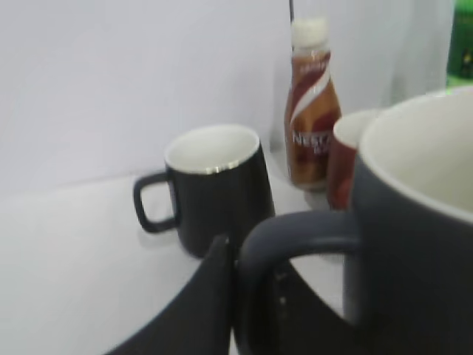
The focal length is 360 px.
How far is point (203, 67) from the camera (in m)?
0.41
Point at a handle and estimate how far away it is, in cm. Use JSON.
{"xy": [151, 227], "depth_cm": 30.7}
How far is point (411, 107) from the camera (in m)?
0.10
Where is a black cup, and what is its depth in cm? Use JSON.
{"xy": [216, 174], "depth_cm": 26.6}
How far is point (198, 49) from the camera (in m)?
0.40
